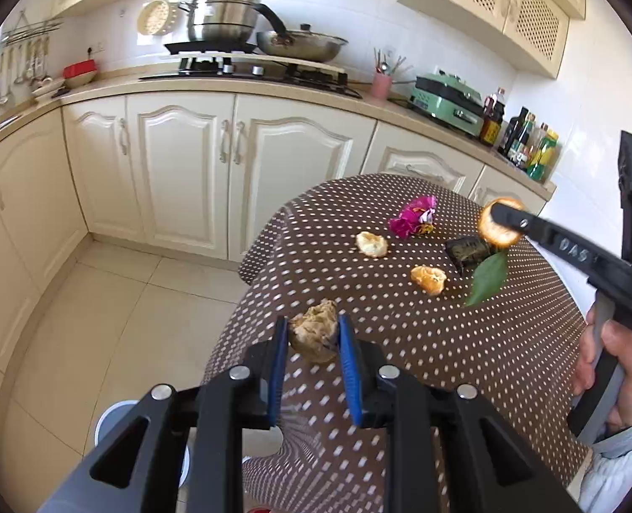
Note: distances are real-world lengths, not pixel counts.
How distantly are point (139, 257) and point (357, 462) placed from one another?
1.27 m

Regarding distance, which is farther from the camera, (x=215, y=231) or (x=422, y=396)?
(x=215, y=231)

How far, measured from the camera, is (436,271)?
0.830ft

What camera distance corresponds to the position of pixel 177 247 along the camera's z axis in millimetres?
1008

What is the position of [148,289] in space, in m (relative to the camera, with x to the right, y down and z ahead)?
(-0.709, 0.137, 0.929)

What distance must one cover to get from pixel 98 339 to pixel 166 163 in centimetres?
71.4

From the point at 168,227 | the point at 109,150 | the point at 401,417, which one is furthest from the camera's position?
the point at 168,227

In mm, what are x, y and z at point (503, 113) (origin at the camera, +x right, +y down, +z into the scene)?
(825, -628, 784)

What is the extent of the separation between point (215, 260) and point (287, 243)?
0.91 meters

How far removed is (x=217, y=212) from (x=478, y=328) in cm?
88.2

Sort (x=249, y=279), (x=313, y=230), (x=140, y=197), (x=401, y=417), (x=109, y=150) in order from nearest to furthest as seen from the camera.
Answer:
(x=401, y=417)
(x=313, y=230)
(x=249, y=279)
(x=109, y=150)
(x=140, y=197)

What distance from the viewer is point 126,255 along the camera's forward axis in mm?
1016

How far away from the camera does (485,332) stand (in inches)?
8.61

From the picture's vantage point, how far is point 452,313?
0.23 metres

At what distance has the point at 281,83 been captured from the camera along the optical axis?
62.1 centimetres

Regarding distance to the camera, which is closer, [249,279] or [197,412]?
[197,412]

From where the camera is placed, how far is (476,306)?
245mm

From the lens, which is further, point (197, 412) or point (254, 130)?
point (254, 130)

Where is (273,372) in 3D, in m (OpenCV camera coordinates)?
(-0.014, 0.038, 0.079)

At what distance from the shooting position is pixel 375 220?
312 millimetres

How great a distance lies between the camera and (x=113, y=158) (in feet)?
2.33

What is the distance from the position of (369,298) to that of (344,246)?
0.07 metres

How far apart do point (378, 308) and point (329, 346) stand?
11.4 cm
